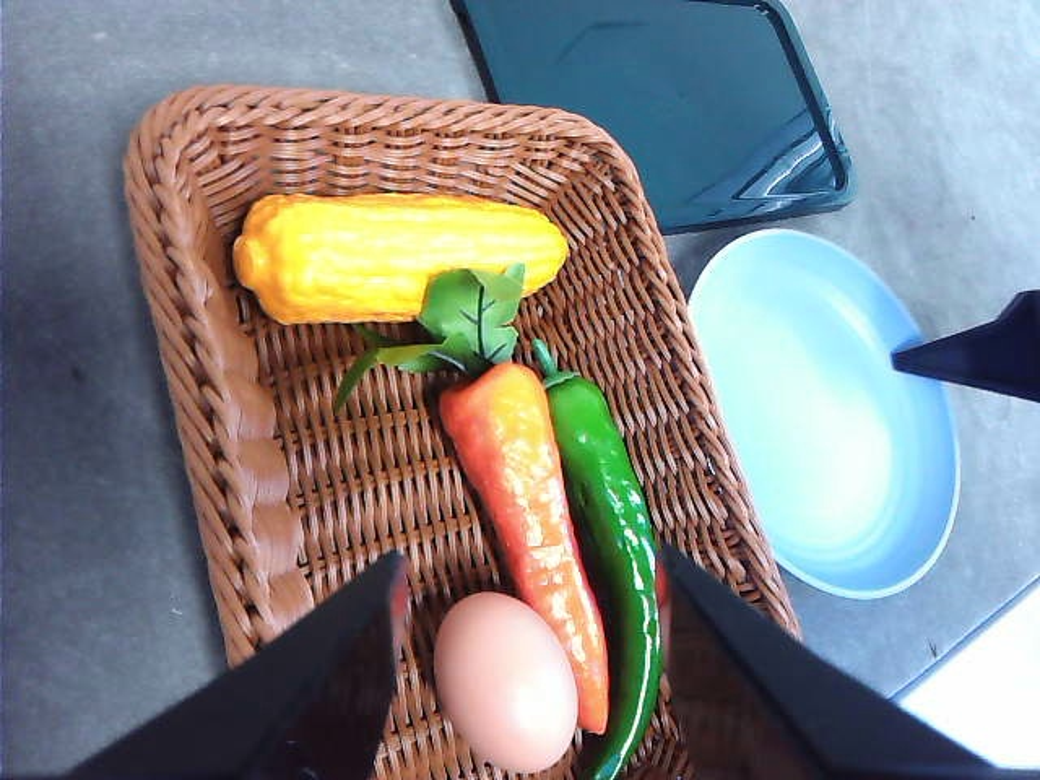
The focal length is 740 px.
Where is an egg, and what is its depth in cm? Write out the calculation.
Position in the image: (507, 691)
Endpoints: (436, 682), (574, 682)
Apparent size = 574 - 436 = 138 px
Actual size ≈ 4.7 cm
Depth = focal length × actual size / apparent size = 740 × 4.7 / 138 = 25.2 cm
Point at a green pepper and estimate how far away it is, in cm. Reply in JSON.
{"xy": [605, 494], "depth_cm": 29.4}
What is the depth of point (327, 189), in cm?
28.3
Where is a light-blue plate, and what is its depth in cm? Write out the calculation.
Position in the image: (842, 439)
Endpoints: (770, 230), (902, 588)
Apparent size = √((902 - 770)² + (588 - 230)²) = 382 px
Actual size ≈ 20.8 cm
Depth = focal length × actual size / apparent size = 740 × 20.8 / 382 = 40.3 cm
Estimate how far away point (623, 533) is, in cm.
29.3
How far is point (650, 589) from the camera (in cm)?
29.2
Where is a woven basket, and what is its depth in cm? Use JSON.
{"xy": [309, 491], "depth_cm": 26.5}
